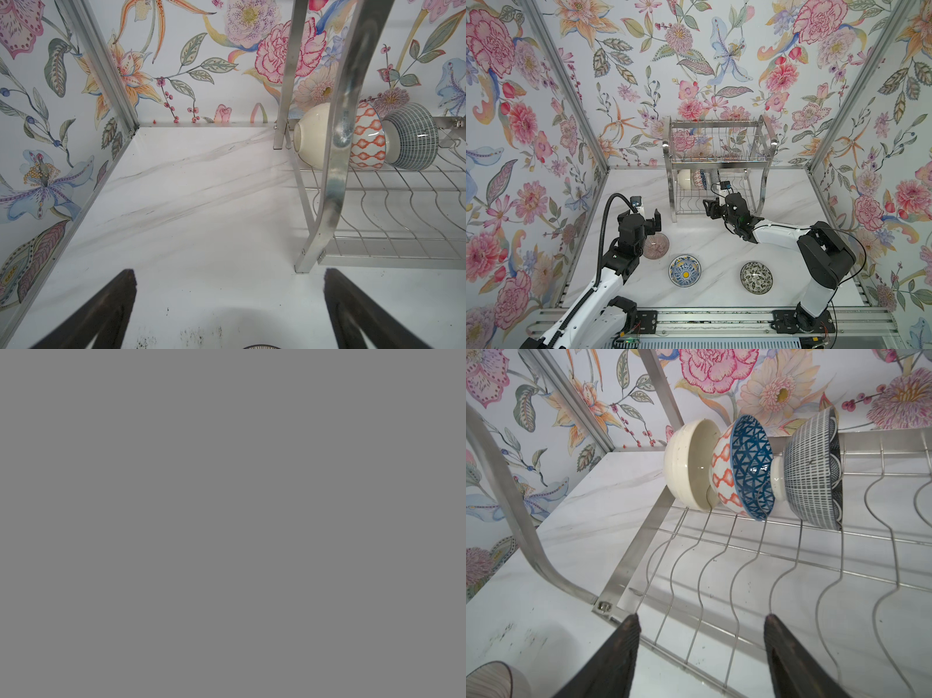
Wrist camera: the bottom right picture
Do you know how far the fingertips are from the dark striped bowl at column 811, row 475?
A) 30.6 centimeters
B) 65.8 centimeters
C) 14.3 centimeters
Answer:
C)
Relative to the gripper, how far over to the left or right is the lattice bowl at column 750, row 470?
A) 7.8 centimeters left
B) 7.8 centimeters right
Answer:
B)
If the end effector travels 10 centimeters straight along where it's pointed, does it stop short of the cream bowl at column 684, row 470?
A) No
B) Yes
Answer:
B)
Does the cream bowl at column 684, row 470 appear on the left or right relative to the tool tip?
A) left
B) right
Answer:
A)
How much higher or lower than the tool line is the cream bowl at column 684, row 470, as seen by the wrist camera?
A) 3.0 centimeters up
B) 3.0 centimeters down
Answer:
A)
What distance along the pointing axis separates the jaws from the lattice bowl at column 750, row 470?
A) 14.9 centimeters
B) 31.7 centimeters
C) 21.7 centimeters
D) 46.3 centimeters
Answer:
C)
